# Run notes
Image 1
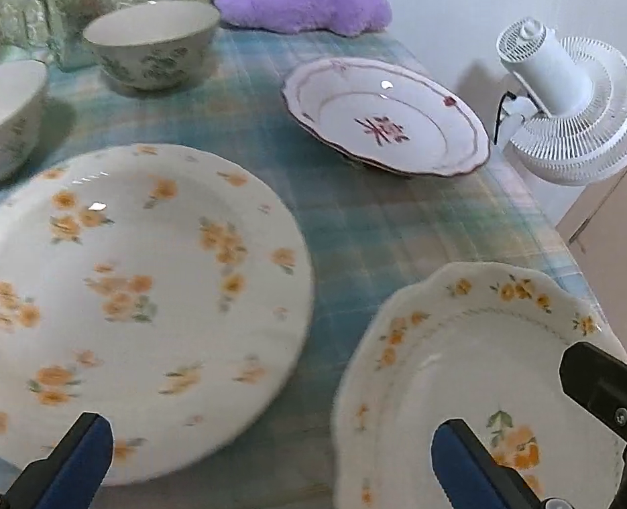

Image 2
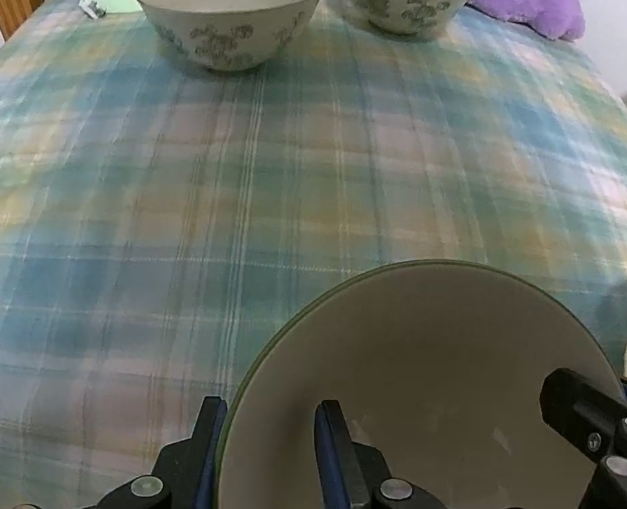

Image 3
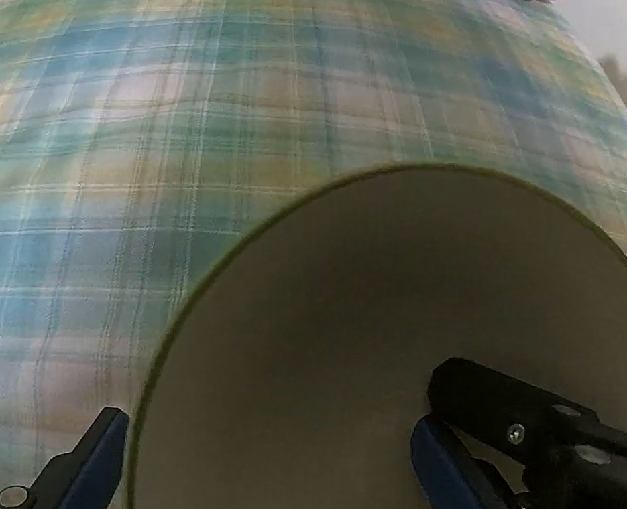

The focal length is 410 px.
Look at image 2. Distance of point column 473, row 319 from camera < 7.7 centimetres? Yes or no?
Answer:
no
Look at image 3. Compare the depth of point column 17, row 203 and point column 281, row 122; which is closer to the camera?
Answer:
Point column 17, row 203.
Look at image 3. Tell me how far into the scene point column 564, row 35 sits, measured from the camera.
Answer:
38.5 centimetres.
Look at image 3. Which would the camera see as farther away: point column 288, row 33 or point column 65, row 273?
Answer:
Point column 288, row 33.
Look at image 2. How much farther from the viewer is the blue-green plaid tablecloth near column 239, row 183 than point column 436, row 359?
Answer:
Roughly 9.2 centimetres farther from the camera.
